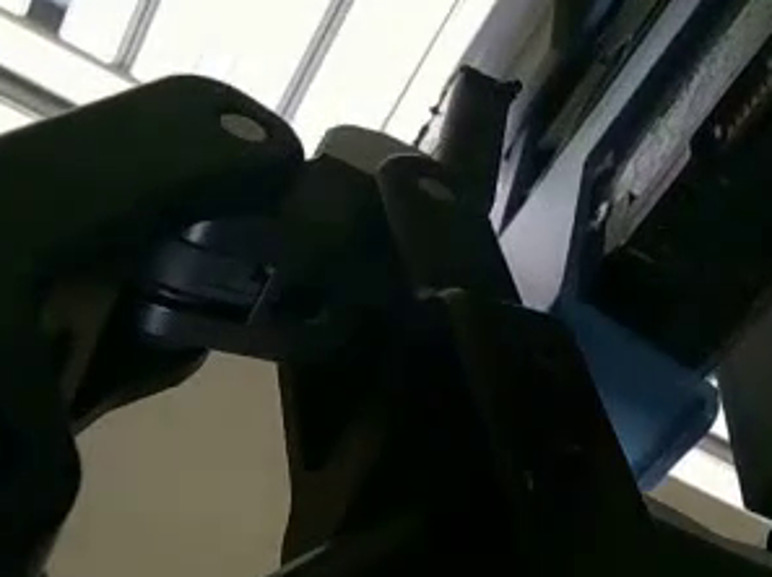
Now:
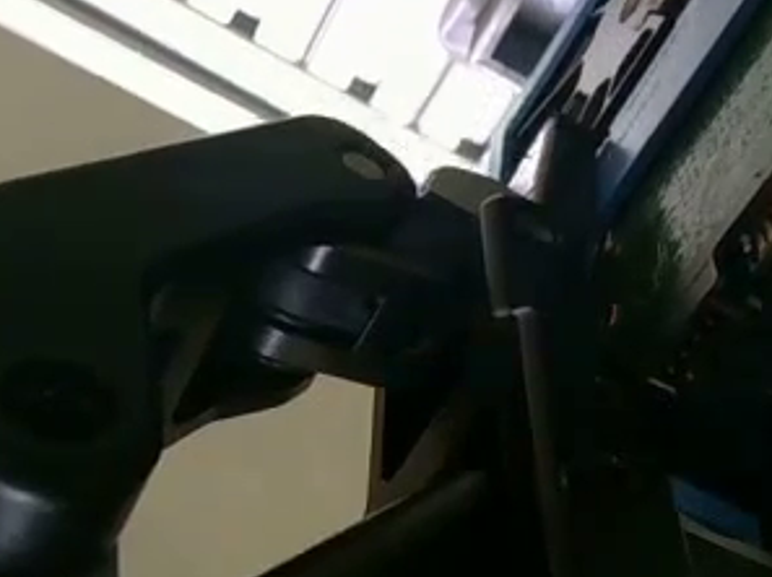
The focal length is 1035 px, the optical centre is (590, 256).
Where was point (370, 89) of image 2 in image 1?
hidden
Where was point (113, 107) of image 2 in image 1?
hidden
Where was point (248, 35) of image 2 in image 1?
hidden
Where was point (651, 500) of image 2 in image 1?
on the gripper
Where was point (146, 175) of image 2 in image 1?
on the gripper
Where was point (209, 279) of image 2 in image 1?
on the gripper
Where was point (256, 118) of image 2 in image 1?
hidden
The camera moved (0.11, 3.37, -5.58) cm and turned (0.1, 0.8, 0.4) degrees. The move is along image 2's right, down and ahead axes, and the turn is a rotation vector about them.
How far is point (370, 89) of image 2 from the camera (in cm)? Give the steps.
Match in image 1: hidden, so can't triangulate
Depth by eye ≈ 33.4 cm
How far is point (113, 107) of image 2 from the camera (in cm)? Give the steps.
Match in image 1: hidden, so can't triangulate
Depth by eye ≈ 34.0 cm
